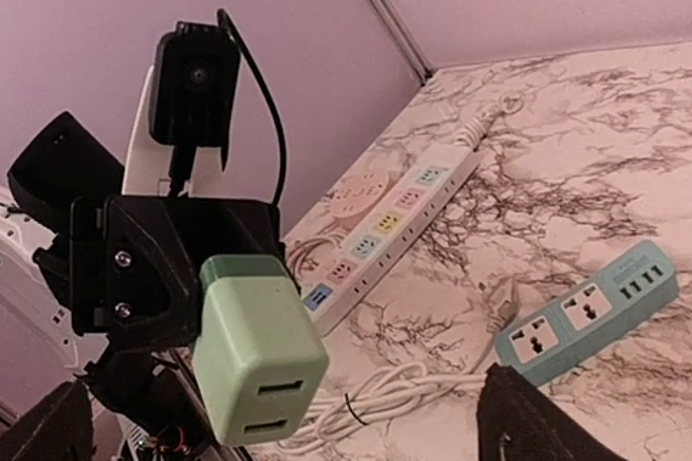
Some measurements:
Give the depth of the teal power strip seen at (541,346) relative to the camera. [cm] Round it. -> 32 centimetres
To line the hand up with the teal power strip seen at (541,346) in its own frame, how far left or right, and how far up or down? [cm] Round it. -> right by 20 centimetres, down by 18 centimetres
